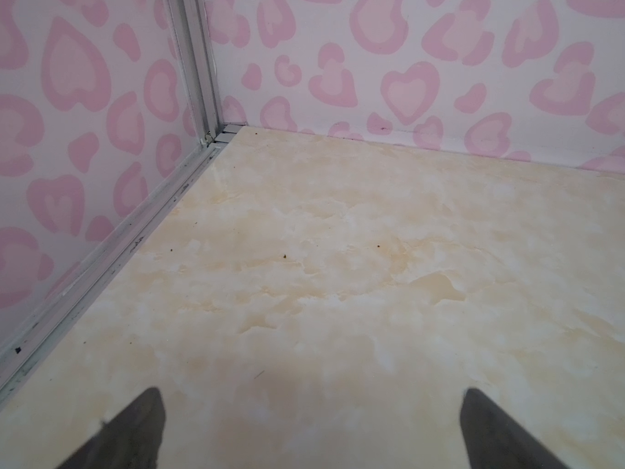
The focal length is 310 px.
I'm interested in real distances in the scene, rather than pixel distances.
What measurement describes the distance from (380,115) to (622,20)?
258 millimetres

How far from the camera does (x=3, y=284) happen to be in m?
0.26

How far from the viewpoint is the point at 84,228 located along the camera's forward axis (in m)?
0.32

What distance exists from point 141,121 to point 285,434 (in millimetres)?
359

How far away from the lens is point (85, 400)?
19.0 centimetres

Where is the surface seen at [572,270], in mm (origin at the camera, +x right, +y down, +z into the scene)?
(224, 29, 268)

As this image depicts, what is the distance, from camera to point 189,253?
0.28 meters

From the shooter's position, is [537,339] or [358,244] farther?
[358,244]

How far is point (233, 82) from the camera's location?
453mm

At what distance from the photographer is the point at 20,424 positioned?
18.0 centimetres

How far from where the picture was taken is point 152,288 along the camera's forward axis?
0.818 feet

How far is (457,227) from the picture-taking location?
30.4 centimetres

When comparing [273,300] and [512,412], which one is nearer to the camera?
[512,412]

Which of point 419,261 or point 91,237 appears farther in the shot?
point 91,237

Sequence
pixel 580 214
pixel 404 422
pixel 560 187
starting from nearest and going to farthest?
pixel 404 422 → pixel 580 214 → pixel 560 187

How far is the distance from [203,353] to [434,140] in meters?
0.39

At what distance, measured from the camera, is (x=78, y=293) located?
0.973 feet

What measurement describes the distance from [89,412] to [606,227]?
1.492 ft

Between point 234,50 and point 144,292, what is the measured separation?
335mm

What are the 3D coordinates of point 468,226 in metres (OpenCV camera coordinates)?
(0.153, -0.007, 0.305)

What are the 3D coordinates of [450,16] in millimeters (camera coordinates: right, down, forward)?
(156, -232, 347)

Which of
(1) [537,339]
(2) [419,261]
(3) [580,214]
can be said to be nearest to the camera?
(1) [537,339]

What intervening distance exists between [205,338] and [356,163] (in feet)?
0.84
